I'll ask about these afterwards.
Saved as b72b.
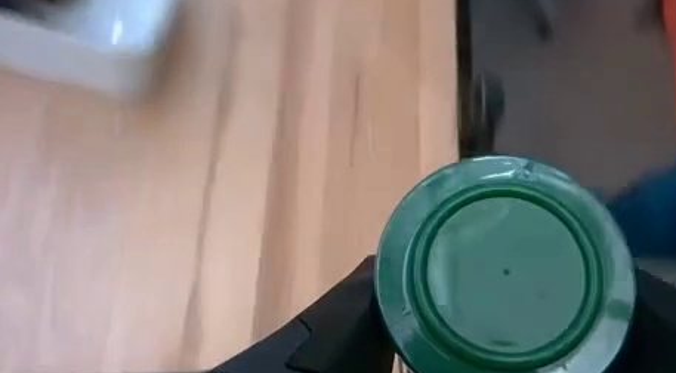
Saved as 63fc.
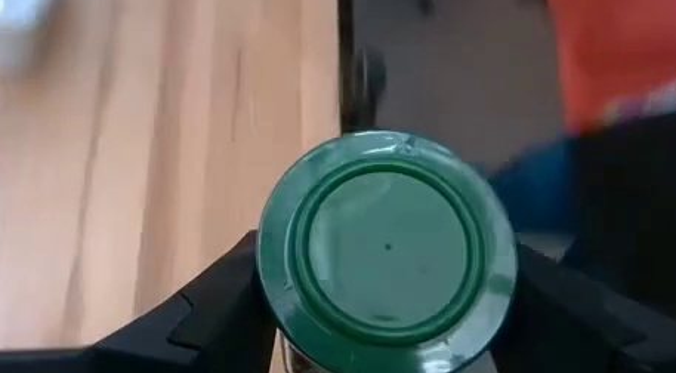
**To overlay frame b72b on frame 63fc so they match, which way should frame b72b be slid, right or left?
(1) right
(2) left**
(2)

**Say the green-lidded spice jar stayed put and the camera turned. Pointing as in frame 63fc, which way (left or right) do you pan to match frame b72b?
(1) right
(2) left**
(2)

